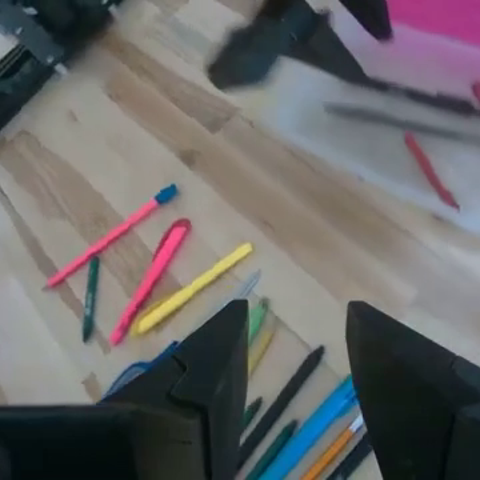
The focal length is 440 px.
Q1. So that the arms' paths don't cross, which object should the left-hand arm in the image handle, the grey pen located at (352, 112) or the yellow marker located at (180, 298)?
A1. the yellow marker

Q2. Which way should the camera pan to bring the orange pencil located at (346, 435) to the middle of the frame: left or right?
A2. right

Q3. With the camera turning rightward, would whatever is at the centre of the current view leave the shot earlier or later than the orange pencil located at (346, 435)?
A3. earlier

Q4. Which should a helper touch first if told to work through the objects from right to left in this photo, the red pen located at (174, 238) or the grey pen located at (352, 112)?
A4. the grey pen

Q5. Which way, right or left, should you tell someone standing in front of the camera and facing it to turn so the teal pen located at (340, 400) is straight ahead?
A5. left

Q6. From the camera's perspective, if the gripper moves sideways to knock the red pen located at (174, 238) aside, is the gripper side closest to the red pen located at (174, 238) its left or right?
A6. left

